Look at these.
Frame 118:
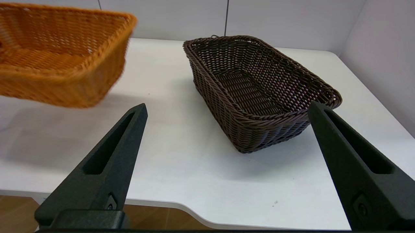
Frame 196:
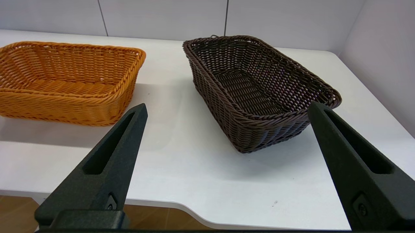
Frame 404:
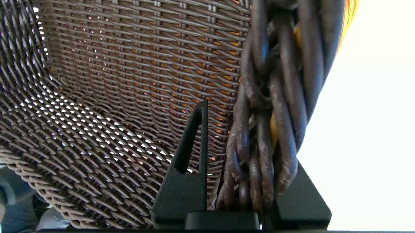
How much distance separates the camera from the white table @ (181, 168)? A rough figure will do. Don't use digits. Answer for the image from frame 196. Three hundred four millimetres
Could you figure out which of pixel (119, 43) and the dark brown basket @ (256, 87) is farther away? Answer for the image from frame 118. The dark brown basket @ (256, 87)
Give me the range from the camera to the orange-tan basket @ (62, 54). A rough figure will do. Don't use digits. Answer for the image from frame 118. Four hundred nineteen millimetres
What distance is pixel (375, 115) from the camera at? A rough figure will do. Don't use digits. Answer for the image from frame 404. Two hundred fifty-three millimetres
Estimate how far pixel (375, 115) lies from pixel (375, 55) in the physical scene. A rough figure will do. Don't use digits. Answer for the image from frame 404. Seventy-two millimetres
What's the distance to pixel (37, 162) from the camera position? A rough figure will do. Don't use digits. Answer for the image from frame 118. Three hundred four millimetres
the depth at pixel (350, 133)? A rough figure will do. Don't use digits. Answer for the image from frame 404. Two hundred sixty-seven millimetres
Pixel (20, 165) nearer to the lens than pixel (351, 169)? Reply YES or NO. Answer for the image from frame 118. NO
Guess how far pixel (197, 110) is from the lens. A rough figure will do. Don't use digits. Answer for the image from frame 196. Four hundred sixteen millimetres
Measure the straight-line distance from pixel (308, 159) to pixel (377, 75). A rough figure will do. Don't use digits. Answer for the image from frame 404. One hundred thirty-two millimetres
